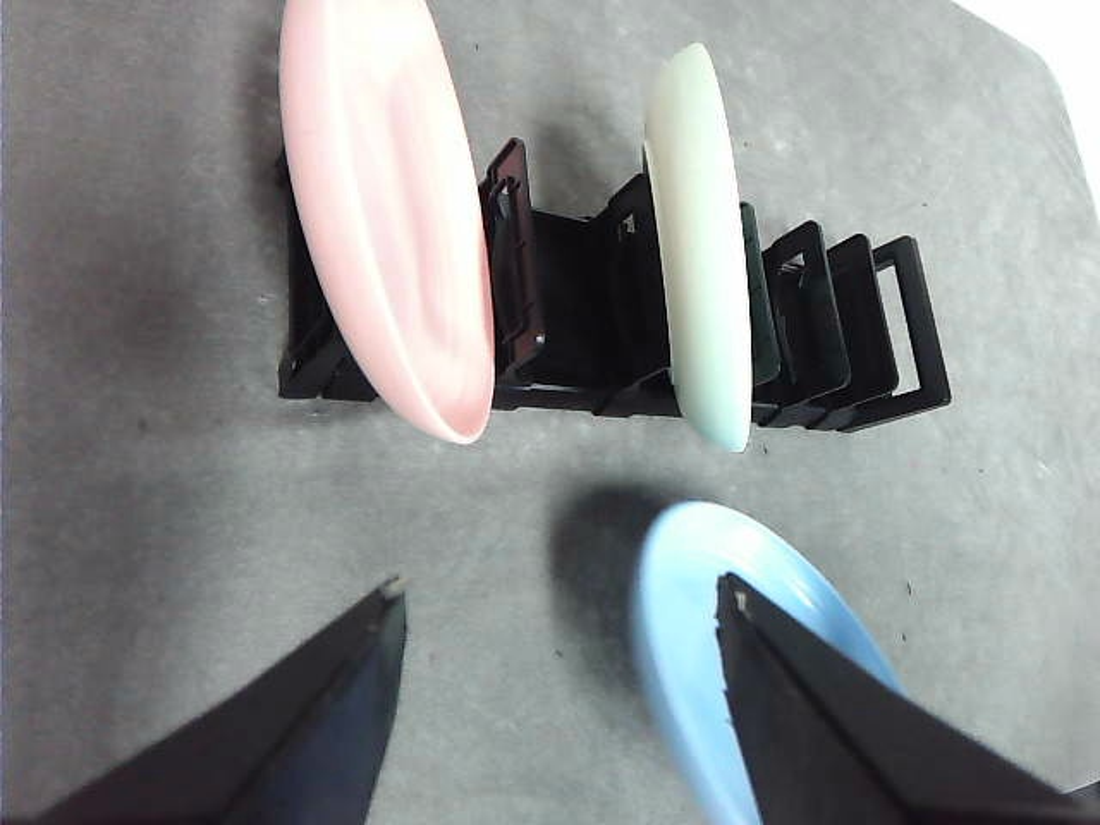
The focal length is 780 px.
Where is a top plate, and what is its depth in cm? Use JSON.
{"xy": [690, 150], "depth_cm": 31.7}
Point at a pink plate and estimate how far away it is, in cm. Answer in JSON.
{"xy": [384, 179], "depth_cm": 30.3}
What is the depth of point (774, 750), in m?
0.097
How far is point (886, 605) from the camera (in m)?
0.533
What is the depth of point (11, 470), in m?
0.292
